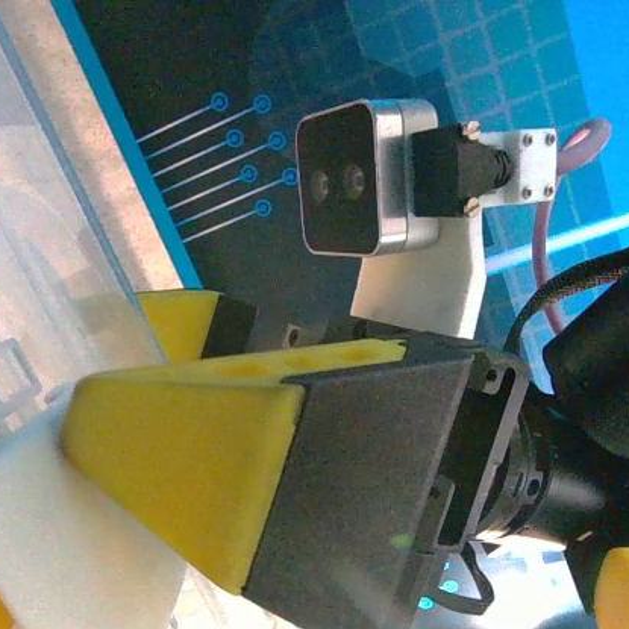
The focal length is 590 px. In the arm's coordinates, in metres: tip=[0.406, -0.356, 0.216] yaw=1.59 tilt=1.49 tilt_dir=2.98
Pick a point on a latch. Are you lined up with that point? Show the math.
Latch: pixel (52, 561)
Spot straight below the gripper: (282, 584)
Offset right in the image ≈ -0.018 m
Offset up in the image ≈ 0.001 m
Image right, in the arm's axes = (cos(yaw), sin(yaw)) = (cos(1.59), sin(1.59)) = (-0.019, 1.000)
Image up, in the arm's axes = (-sin(yaw), cos(yaw)) = (-1.000, -0.019)
Move = offset right · image right + offset up · image up = -0.018 · (-0.019, 1.000) + 0.001 · (-1.000, -0.019) = (-0.001, -0.018) m
New position = tip + move = (0.406, -0.356) + (-0.001, -0.018) = (0.405, -0.374) m
Length of the move = √((-0.001)² + (-0.018)²) = 0.018 m
Lined up (within 0.02 m)? 0.018 < 0.02, so yes
